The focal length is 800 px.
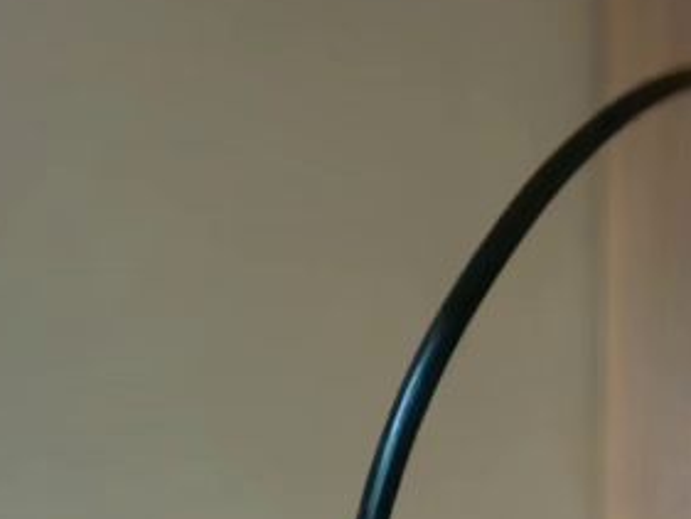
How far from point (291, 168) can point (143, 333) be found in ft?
0.44

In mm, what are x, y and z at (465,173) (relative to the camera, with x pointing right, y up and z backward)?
(82, 58, -549)

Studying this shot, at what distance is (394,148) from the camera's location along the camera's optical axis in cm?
52.2

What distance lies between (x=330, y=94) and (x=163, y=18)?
0.11 m

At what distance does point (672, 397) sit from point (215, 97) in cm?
38.3

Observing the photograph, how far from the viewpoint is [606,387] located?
64.3cm

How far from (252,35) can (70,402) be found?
24.0 cm

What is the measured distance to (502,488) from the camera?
648 mm

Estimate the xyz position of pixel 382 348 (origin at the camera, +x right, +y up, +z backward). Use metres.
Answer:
(0.026, -0.063, -0.558)

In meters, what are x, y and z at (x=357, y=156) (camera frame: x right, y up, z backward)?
(0.008, 0.064, -0.511)

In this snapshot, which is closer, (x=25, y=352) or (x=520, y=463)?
(x=25, y=352)

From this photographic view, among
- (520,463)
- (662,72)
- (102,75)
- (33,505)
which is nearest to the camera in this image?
(102,75)

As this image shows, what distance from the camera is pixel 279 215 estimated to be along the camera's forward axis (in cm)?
50.0

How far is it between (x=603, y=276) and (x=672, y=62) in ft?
0.57

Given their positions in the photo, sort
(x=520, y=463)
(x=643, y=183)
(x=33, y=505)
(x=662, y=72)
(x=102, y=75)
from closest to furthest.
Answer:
(x=102, y=75) → (x=33, y=505) → (x=662, y=72) → (x=643, y=183) → (x=520, y=463)

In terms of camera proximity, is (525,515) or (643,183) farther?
(525,515)

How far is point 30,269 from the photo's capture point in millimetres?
446

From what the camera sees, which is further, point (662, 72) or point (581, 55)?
point (581, 55)

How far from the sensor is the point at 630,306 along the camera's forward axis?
59.2 centimetres

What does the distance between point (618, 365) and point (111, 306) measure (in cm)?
38.6

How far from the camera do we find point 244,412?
0.53 meters

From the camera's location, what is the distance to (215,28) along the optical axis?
454 millimetres

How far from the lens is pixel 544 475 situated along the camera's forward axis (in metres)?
0.66
